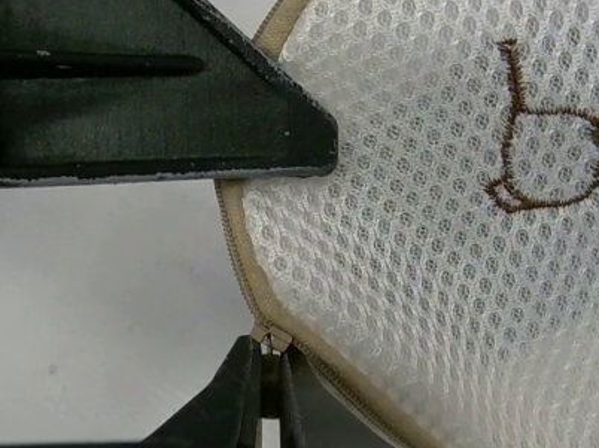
(1) how far between the surface at (359, 429) and the round lid @ (501, 243)
(A) 0.044 metres (B) 0.069 metres
Solution: (B) 0.069 metres
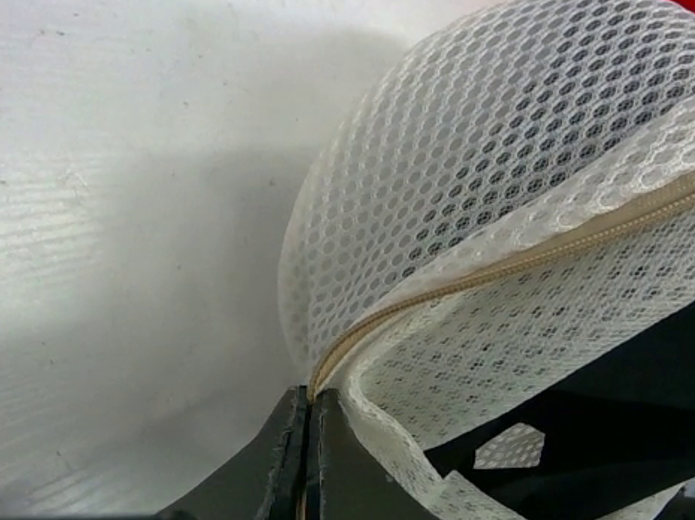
(2) how far between the laundry bag @ (523, 160) and the surface at (272, 203)
(A) 0.127 metres (B) 0.190 metres
Solution: (A) 0.127 metres
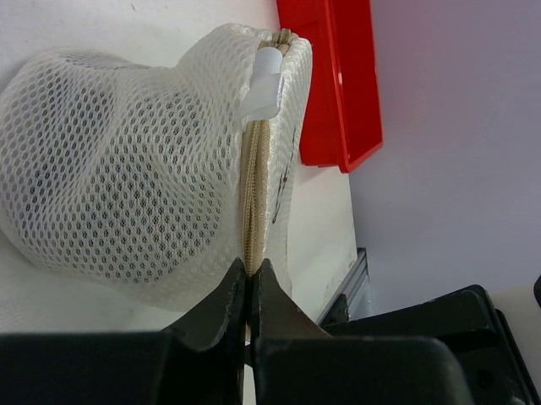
(3) how far between the surface at (400, 322) and the laundry bag @ (127, 168)
(A) 0.155 metres (B) 0.105 metres
Solution: (A) 0.155 metres
